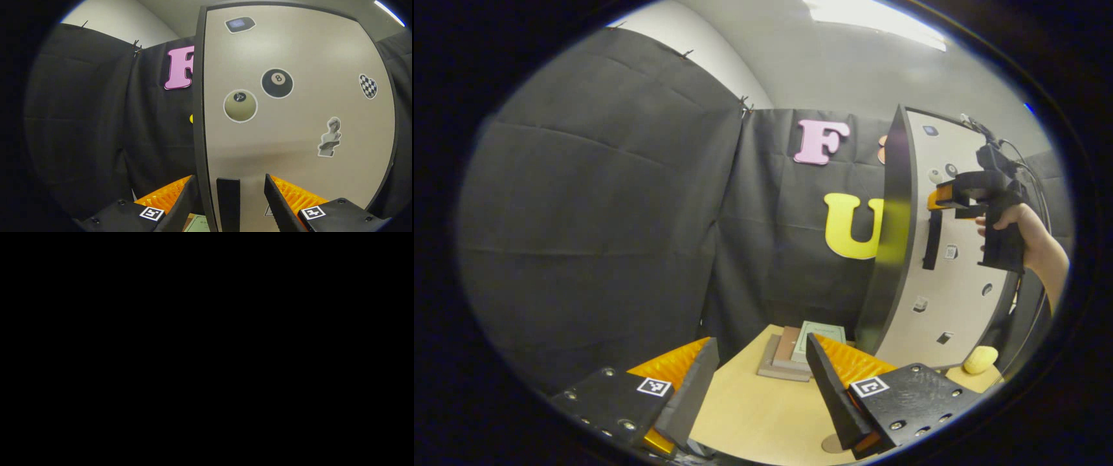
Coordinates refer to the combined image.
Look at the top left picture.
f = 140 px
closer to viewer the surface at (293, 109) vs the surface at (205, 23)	The surface at (293, 109)
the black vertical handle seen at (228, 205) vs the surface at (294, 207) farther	The black vertical handle seen at (228, 205)
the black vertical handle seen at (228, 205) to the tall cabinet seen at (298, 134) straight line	16.4 centimeters
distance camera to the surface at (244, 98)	18.5 centimeters
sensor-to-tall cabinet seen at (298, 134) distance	15.6 centimeters
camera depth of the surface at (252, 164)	17.7 centimeters
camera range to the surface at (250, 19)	18.5 centimeters
